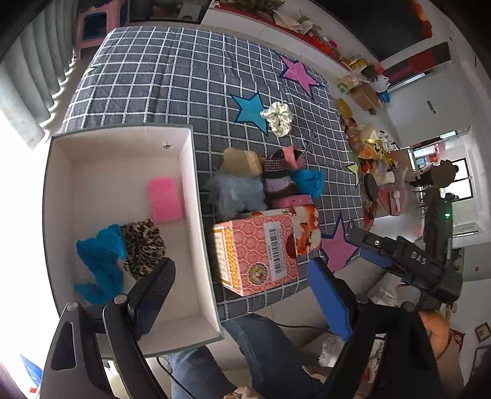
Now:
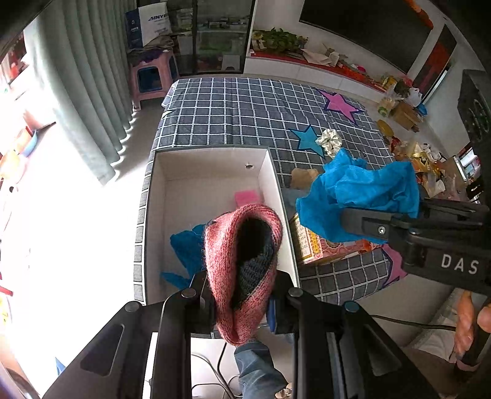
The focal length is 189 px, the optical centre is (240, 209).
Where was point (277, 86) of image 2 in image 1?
[230, 42]
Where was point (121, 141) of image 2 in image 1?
[53, 96]
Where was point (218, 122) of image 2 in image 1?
[144, 82]
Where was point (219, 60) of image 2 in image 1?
[177, 7]
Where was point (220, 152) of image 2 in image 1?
[130, 132]
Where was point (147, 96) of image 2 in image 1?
[90, 44]
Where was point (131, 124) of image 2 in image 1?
[67, 76]
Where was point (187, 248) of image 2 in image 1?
[96, 257]
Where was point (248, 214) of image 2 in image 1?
moved
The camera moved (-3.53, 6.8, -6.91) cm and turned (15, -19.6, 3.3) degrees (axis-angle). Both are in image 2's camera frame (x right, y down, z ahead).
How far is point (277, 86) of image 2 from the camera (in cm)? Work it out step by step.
In image 1: (230, 42)
Lens distortion: too large to triangulate
Depth by eye: about 58.0 cm
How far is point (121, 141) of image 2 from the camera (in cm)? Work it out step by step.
In image 1: (53, 96)
Lens distortion: too large to triangulate
Depth by eye: about 108.1 cm
